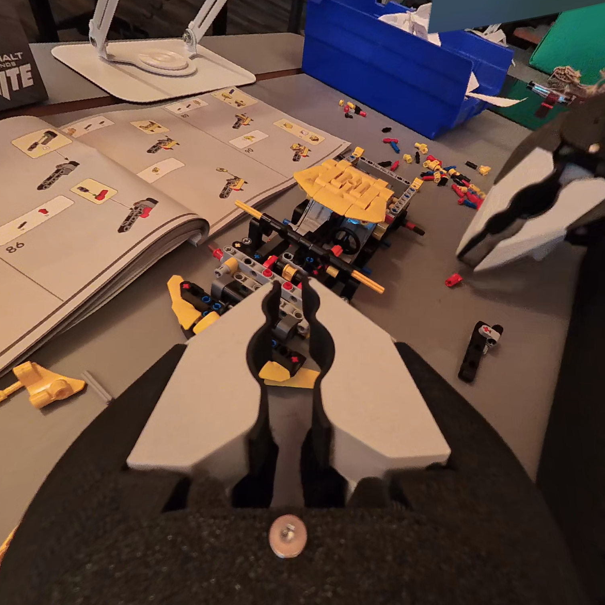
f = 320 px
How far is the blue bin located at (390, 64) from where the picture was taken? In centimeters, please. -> ~47.9 centimeters
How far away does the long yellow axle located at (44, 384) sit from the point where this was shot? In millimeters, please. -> ~160 millimeters
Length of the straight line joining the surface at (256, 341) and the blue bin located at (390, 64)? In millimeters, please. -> ~539 millimeters
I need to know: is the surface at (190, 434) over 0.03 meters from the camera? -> Yes
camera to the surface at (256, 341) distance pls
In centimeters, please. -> ~9.7 centimeters
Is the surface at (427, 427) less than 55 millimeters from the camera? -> No
